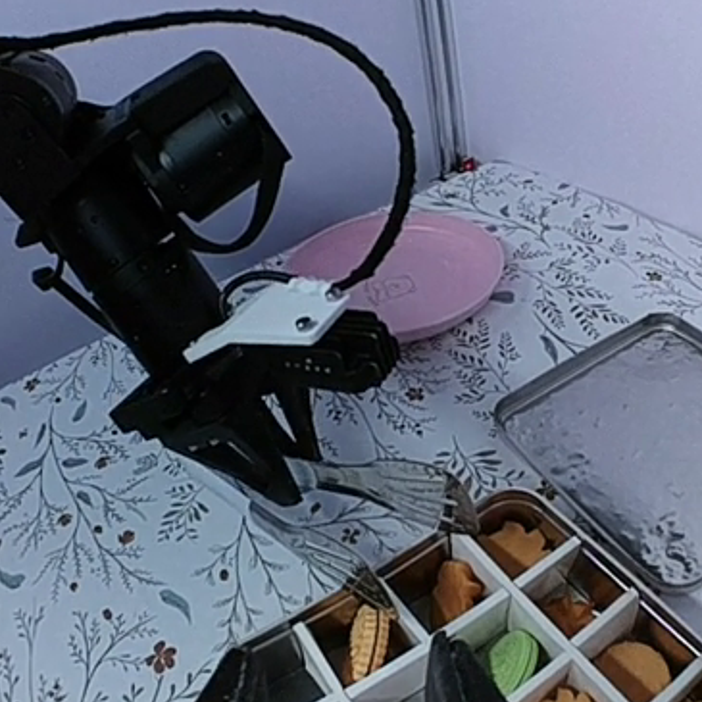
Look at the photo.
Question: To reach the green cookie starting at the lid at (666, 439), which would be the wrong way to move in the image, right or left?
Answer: right

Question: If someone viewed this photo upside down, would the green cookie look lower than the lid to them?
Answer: no

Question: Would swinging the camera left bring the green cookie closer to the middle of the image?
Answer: no

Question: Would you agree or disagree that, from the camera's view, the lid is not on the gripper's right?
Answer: disagree

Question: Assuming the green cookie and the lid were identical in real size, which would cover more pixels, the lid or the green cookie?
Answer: the green cookie

